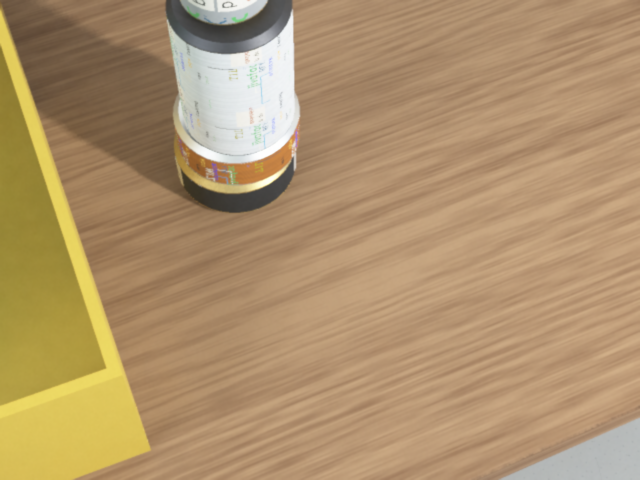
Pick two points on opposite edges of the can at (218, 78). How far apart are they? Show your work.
Physical size ~ 7.1 cm
Edge pixels: (177, 78), (293, 78)
Size in the image = 293 - 177 = 116 px
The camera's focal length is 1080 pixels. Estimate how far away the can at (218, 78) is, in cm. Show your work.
Depth = focal length * physical size / size in the image = 1080 * 7.1 / 116 = 66.1 cm
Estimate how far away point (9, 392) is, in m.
0.690
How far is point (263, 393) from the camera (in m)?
0.695
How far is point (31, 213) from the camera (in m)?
0.757
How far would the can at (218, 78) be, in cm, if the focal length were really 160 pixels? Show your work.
Depth = focal length * physical size / size in the image = 160 * 7.1 / 116 = 9.8 cm
